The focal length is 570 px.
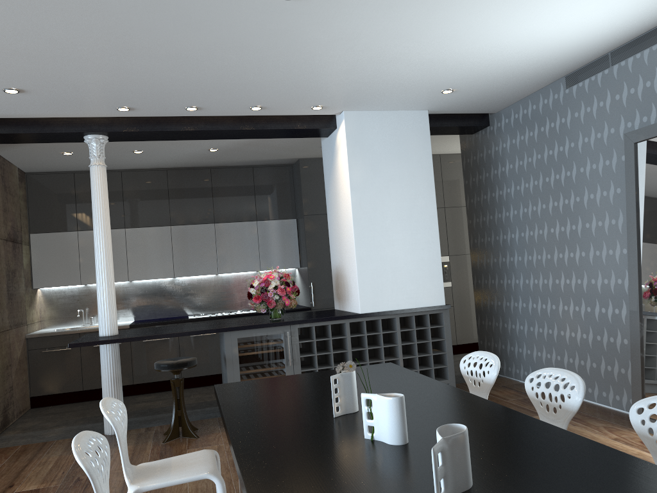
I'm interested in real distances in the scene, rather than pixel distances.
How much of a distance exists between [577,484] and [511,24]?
328 cm

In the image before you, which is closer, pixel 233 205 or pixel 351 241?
pixel 351 241

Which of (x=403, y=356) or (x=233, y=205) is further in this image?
(x=233, y=205)

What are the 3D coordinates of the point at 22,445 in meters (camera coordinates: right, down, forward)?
(-2.85, 1.85, 5.29)

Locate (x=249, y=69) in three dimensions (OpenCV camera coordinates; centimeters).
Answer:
(-61, -137, 441)

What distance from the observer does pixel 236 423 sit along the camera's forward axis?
259 centimetres

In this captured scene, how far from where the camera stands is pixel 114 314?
218 inches

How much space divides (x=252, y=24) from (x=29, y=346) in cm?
532

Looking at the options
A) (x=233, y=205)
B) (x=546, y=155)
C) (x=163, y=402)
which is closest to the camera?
(x=546, y=155)

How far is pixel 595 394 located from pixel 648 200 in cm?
186

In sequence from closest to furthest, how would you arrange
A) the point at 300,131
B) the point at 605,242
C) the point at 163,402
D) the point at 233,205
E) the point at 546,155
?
the point at 605,242
the point at 546,155
the point at 300,131
the point at 163,402
the point at 233,205

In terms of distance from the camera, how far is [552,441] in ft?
6.58

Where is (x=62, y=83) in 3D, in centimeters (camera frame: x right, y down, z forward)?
(-205, -126, 438)

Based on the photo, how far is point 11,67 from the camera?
13.1 ft

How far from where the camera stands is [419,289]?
5.87m

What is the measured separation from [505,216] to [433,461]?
17.0ft

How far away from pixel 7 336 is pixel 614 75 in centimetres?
654

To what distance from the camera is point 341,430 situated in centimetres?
235

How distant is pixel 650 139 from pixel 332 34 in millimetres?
2524

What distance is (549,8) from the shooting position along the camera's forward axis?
3752 mm

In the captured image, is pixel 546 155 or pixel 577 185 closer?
pixel 577 185

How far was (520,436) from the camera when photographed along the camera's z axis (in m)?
2.08

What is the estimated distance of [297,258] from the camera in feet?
27.2
